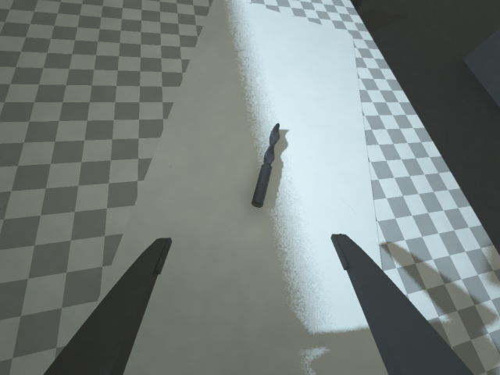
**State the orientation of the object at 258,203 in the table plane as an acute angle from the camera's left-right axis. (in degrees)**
About 75 degrees.

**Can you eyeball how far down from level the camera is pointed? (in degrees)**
About 65 degrees.

